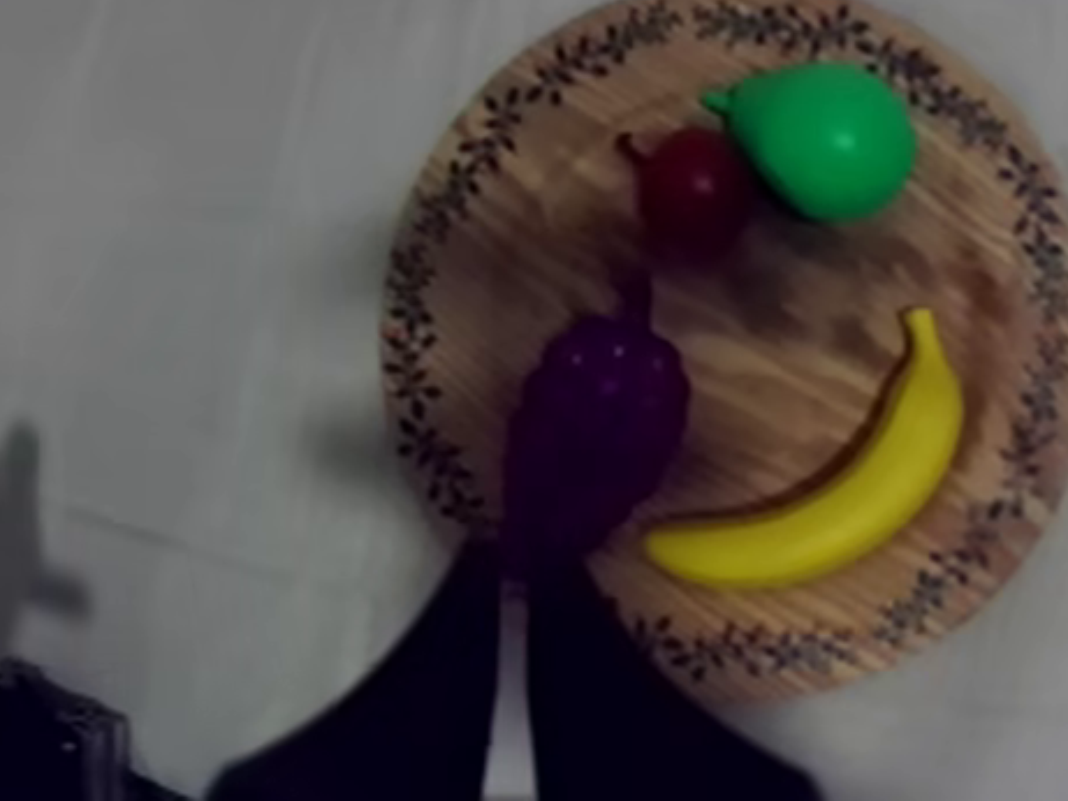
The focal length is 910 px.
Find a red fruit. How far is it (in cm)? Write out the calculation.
Location: (696, 186)
Edge pixels: (637, 205), (752, 171)
Span in pixels = sqrt((752 - 637)^2 + (205 - 171)^2) = 120 px
True span ≈ 4.7 cm
Distance = focal length * true span / span in pixels = 910 * 4.7 / 120 = 35.6 cm
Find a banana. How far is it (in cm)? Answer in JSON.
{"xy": [772, 547], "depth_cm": 32.9}
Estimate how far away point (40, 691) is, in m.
0.411
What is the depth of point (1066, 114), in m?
0.338
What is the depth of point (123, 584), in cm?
42.3
